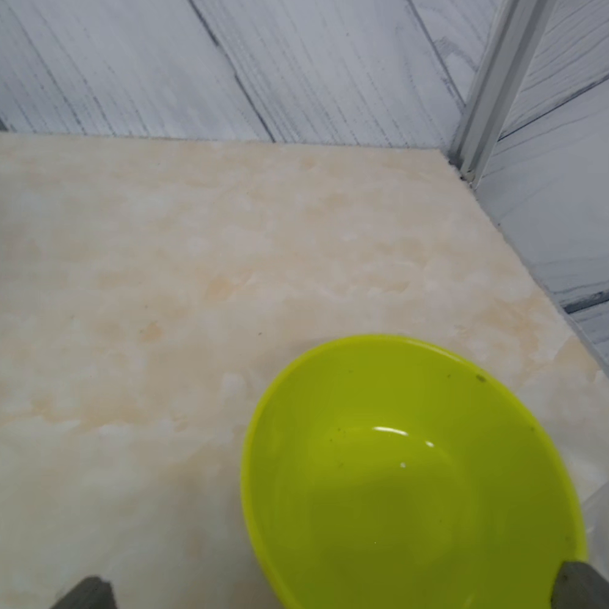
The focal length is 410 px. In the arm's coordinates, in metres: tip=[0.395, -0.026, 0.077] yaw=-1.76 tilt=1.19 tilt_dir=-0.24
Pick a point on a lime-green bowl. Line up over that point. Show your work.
Lime-green bowl: pixel (410, 503)
Going straight down, the gripper lands at: (318, 608)
Gap right in the picture ≈ 0.045 m
Gap up in the picture ≈ 0.045 m
Picture right, in the arm's axes = (cos(yaw), sin(yaw)) = (cos(-1.76), sin(-1.76)) = (-0.188, -0.982)
Picture up, in the arm's axes = (-sin(yaw), cos(yaw)) = (0.982, -0.188)
Move = gap right * picture right + gap up * picture up = 0.045 * (-0.188, -0.982) + 0.045 * (0.982, -0.188) = (0.036, -0.053) m
Goal = tip + move = (0.395, -0.026) + (0.036, -0.053) = (0.431, -0.079) m
Length of the move = sqrt(0.036^2 + (-0.053)^2) = 0.064 m
Lined up to begin with (within 0.02 m)? 0.064 >= 0.02, so no
